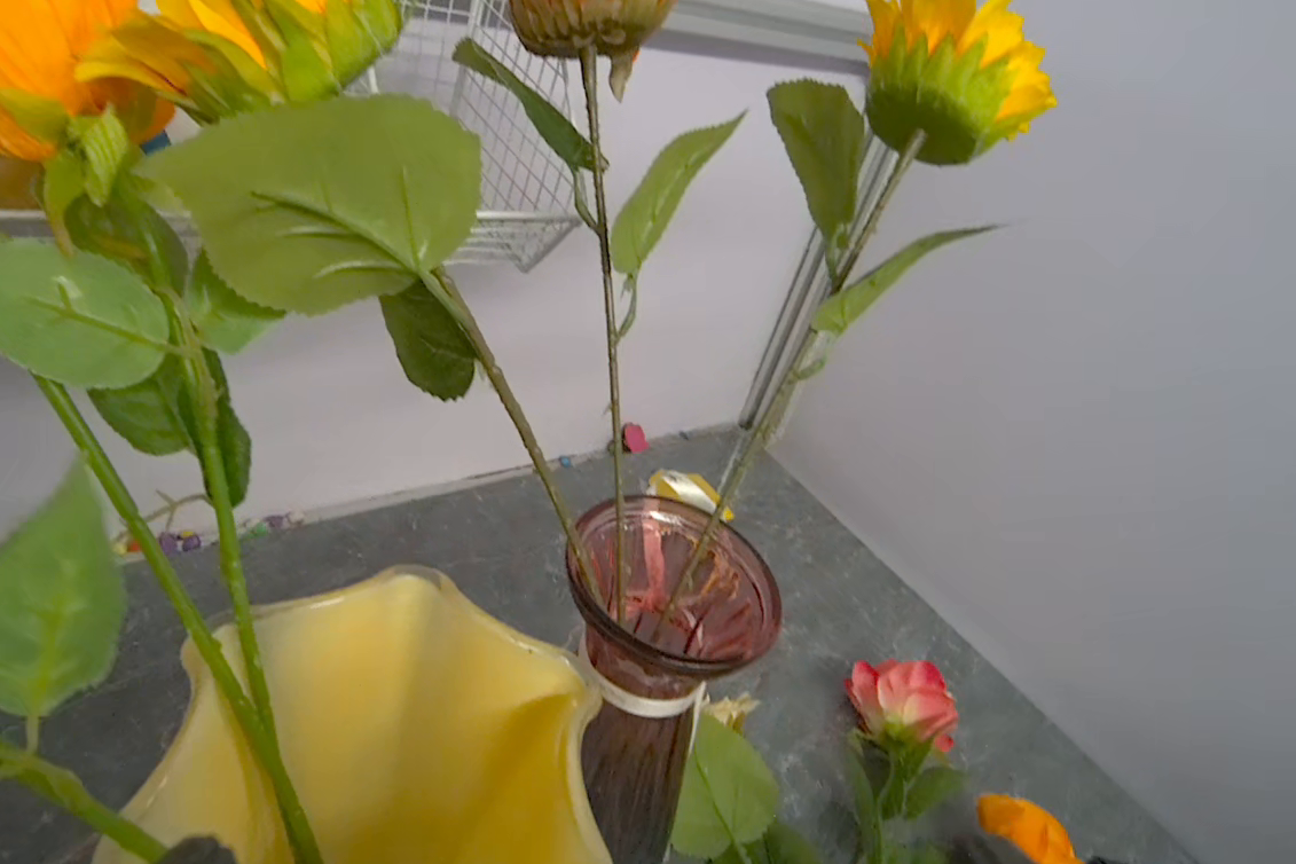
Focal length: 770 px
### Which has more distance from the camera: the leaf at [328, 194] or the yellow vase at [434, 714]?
the yellow vase

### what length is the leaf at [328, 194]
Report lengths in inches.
3.1 inches

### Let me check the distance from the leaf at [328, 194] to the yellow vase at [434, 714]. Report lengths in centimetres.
17.5 centimetres

